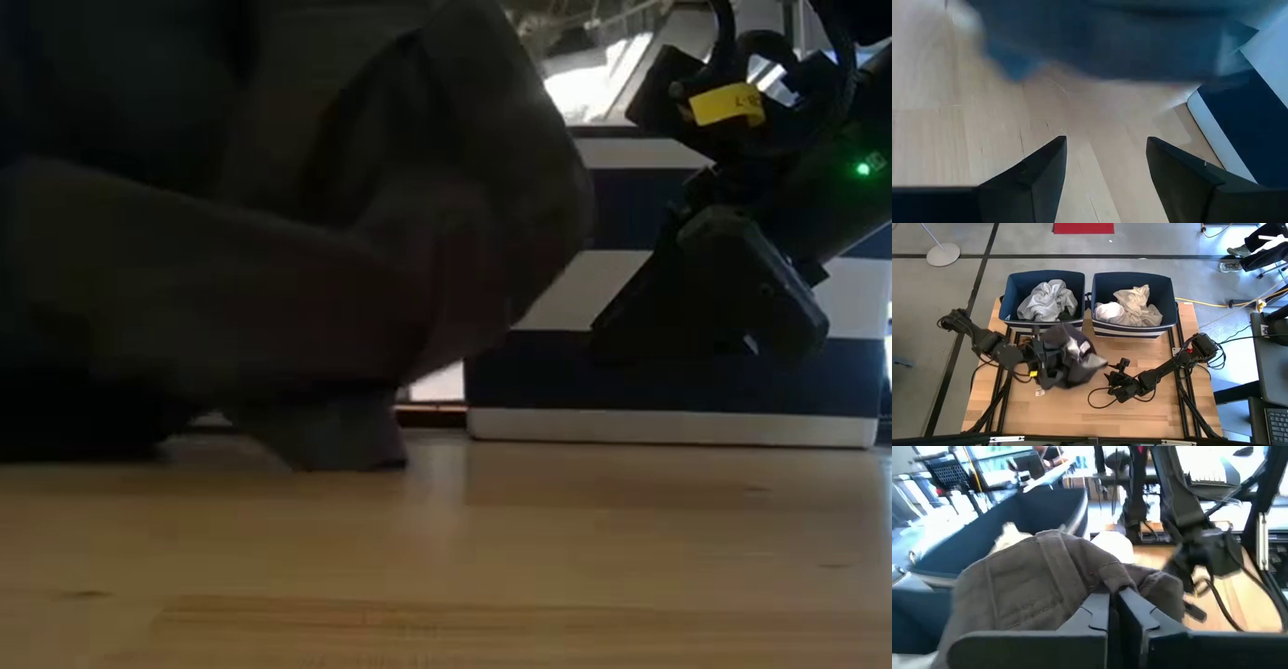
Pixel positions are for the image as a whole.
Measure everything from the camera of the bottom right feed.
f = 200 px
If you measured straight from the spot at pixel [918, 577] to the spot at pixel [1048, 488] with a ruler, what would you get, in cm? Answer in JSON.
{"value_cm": 39}
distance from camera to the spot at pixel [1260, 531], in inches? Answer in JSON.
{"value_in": 22}
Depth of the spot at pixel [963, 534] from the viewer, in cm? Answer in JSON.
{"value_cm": 48}
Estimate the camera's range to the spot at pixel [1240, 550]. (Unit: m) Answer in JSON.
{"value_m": 0.33}
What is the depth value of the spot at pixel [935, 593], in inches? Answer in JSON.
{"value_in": 12}
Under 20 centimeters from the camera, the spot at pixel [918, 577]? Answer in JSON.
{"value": false}
